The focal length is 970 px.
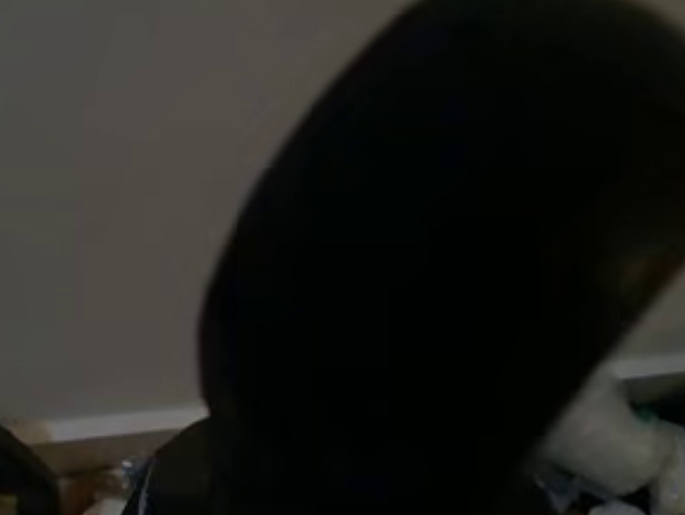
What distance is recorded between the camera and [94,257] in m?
0.443

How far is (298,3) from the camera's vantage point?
1.112ft

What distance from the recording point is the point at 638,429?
2.374 feet

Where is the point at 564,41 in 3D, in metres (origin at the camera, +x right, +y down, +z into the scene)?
(0.015, -0.015, 0.069)

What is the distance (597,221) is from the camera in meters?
0.065

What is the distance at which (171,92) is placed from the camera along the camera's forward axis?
36.2cm

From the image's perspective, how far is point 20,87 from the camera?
1.119ft

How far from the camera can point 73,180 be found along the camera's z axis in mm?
392

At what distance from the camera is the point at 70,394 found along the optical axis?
577 millimetres

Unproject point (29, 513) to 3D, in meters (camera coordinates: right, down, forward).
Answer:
(-0.200, 0.164, 0.602)

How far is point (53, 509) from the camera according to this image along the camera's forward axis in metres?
0.595

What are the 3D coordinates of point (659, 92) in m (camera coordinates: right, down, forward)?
(0.019, -0.010, 0.061)

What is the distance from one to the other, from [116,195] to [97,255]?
0.046 meters
